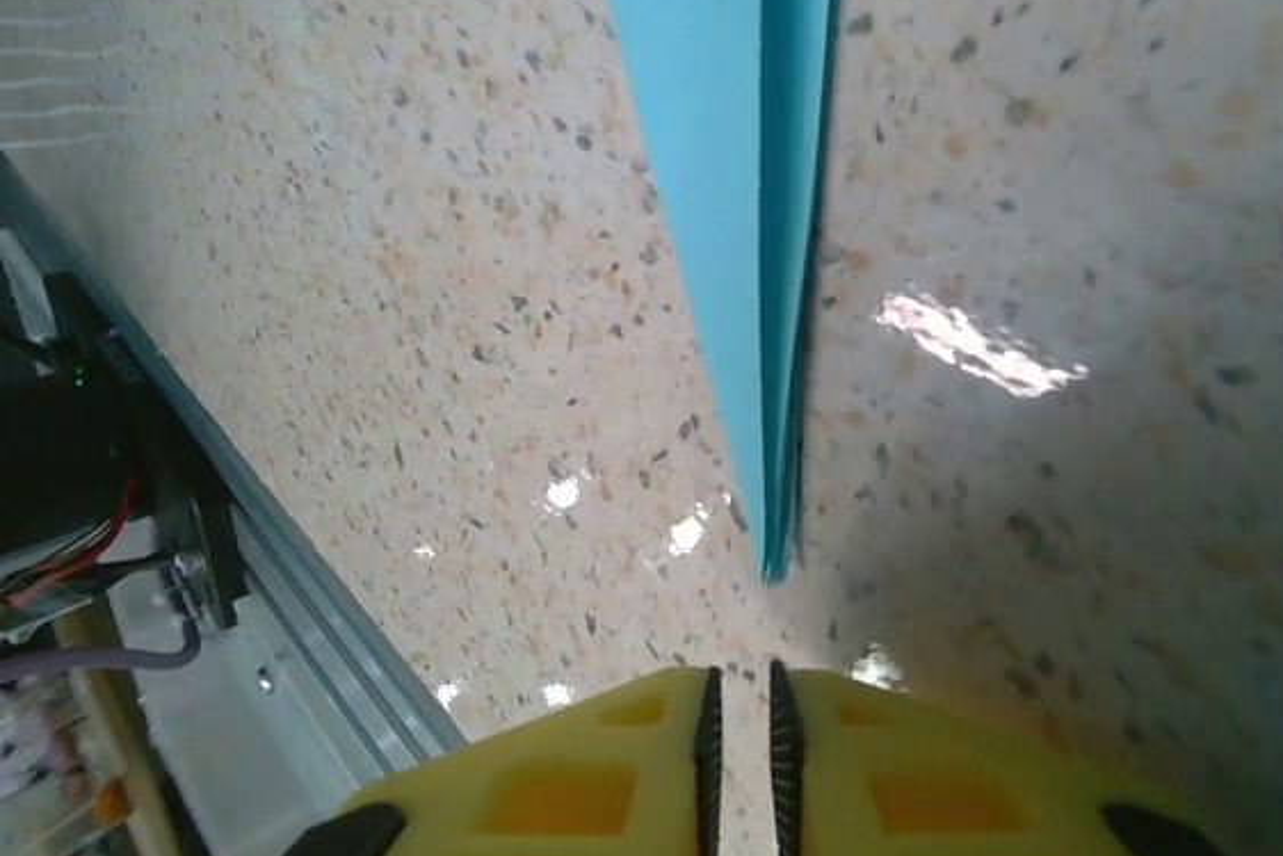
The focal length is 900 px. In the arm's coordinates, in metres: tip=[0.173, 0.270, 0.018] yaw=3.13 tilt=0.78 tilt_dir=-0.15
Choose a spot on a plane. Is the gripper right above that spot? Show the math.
Plane: at (708, 97)
Going straight down, the gripper lands at: (818, 659)
Gap right in the image ≈ -0.013 m
Gap up in the image ≈ 0.061 m
Image right, in the arm's axes = (cos(yaw), sin(yaw)) = (cos(3.13), sin(3.13)) = (-1.000, 0.012)
Image up, in the arm's axes = (-sin(yaw), cos(yaw)) = (-0.012, -1.000)
Move = gap right × image right + gap up × image up = -0.013 × (-1.000, 0.012) + 0.061 × (-0.012, -1.000) = (0.012, -0.061) m
New position = tip + move = (0.173, 0.270) + (0.012, -0.061) = (0.185, 0.209) m
Distance to move = √(0.012² + (-0.061)²) = 0.062 m
Lined up (within 0.02 m)? 0.062 ≥ 0.02, so no
